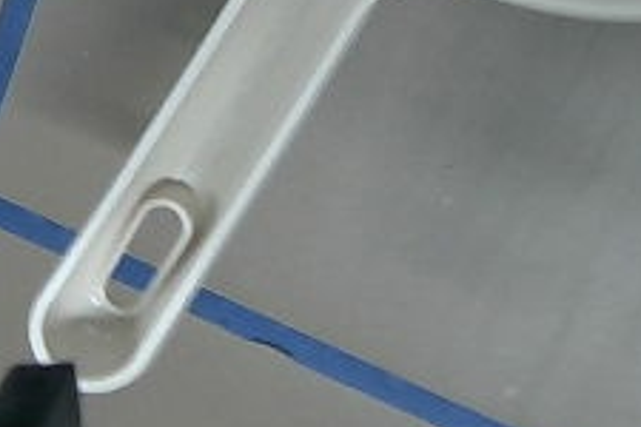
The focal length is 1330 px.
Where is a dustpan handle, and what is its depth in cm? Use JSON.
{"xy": [200, 163], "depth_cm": 34.6}
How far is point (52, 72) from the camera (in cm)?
39.5
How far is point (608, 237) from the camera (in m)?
0.385
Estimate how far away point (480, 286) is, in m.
0.394
